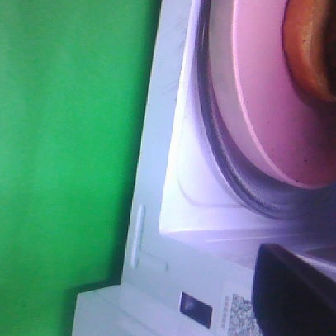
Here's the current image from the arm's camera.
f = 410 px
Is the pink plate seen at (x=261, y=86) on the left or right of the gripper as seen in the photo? right
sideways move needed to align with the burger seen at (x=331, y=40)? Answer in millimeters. right: 158 mm
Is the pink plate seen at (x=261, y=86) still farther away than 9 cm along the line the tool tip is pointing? yes
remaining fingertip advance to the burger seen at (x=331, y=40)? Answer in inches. 7.9 in
